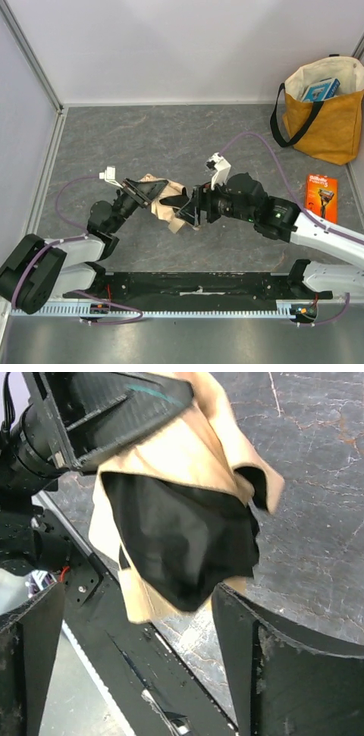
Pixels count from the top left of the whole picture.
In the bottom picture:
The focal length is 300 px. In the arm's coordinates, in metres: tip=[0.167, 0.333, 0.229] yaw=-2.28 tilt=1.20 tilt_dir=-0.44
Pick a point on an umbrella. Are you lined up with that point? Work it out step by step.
Umbrella: at (181, 534)
Spot straight below the gripper: (160, 593)
Offset right in the picture ≈ 0.017 m
Offset up in the picture ≈ 0.031 m
Picture right, in the arm's axes = (cos(yaw), sin(yaw)) = (cos(-2.28), sin(-2.28)) = (-0.651, -0.759)
Picture up, in the arm's axes = (-sin(yaw), cos(yaw)) = (0.759, -0.651)
Move = offset right * picture right + offset up * picture up = 0.017 * (-0.651, -0.759) + 0.031 * (0.759, -0.651) = (0.012, -0.033) m
Goal = tip + move = (0.167, 0.333) + (0.012, -0.033) = (0.179, 0.300) m
Length of the move = sqrt(0.012^2 + (-0.033)^2) = 0.035 m
Lined up (within 0.02 m)? 0.035 >= 0.02, so no
